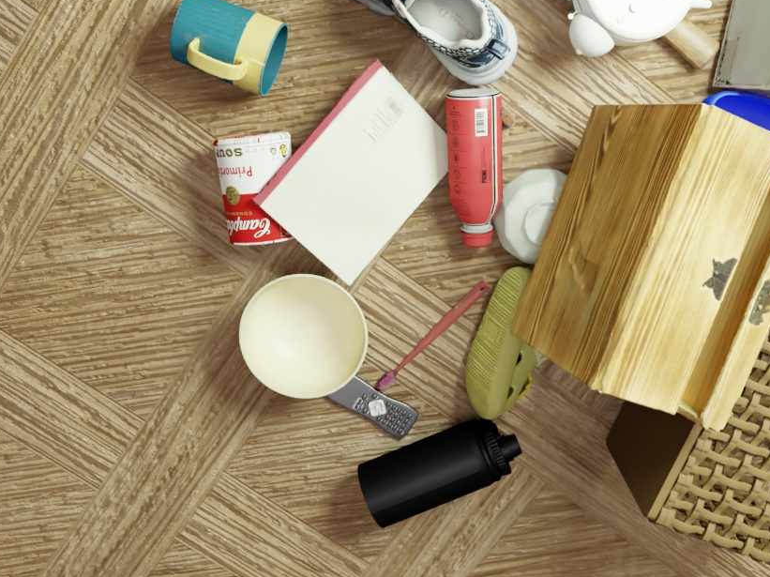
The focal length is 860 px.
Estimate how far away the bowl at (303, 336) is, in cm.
103.8
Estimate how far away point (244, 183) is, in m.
0.942
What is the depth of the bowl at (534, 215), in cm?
101.3
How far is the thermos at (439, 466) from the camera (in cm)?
108.3
